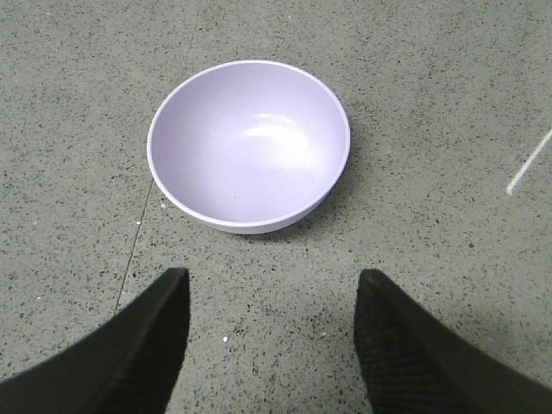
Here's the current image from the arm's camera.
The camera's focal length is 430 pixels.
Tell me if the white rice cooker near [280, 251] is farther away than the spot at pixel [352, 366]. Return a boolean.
can't see any white rice cooker
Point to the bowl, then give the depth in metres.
[249, 142], 0.338 meters
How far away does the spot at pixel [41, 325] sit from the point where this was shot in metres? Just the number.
0.286
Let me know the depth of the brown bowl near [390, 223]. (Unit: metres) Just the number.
not found
